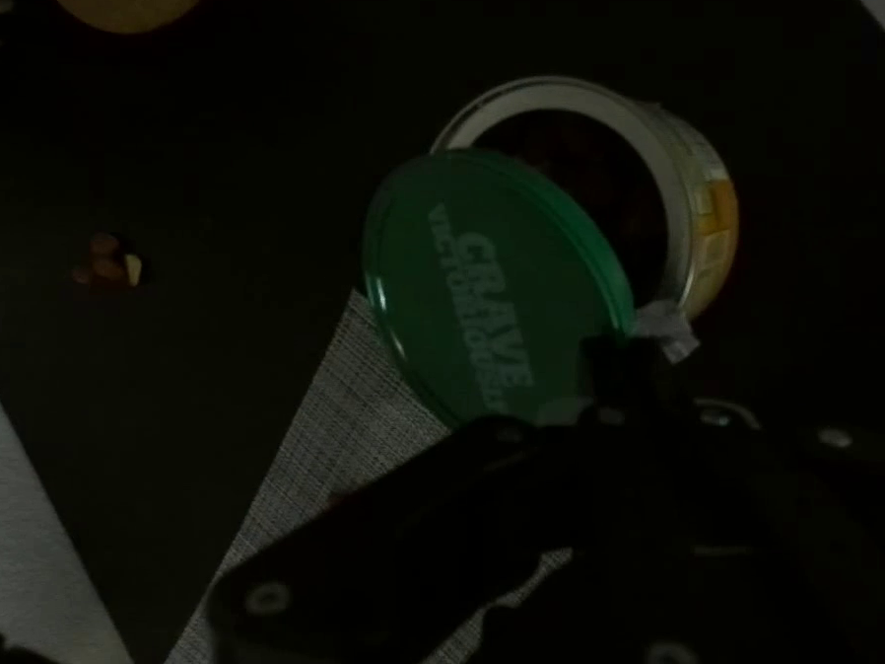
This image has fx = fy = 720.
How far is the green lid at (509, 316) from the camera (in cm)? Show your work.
True span: about 6.9 cm
Opposite edges: (427, 156), (555, 406)
Span in the image = sqrt((555 - 427)^2 + (406 - 156)^2) = 281 px
Distance from the camera = focal length * true span / span in the image = 720 * 6.9 / 281 = 17.7 cm
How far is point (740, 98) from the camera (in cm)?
22.7
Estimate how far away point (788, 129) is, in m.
0.221
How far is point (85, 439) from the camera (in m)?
0.435
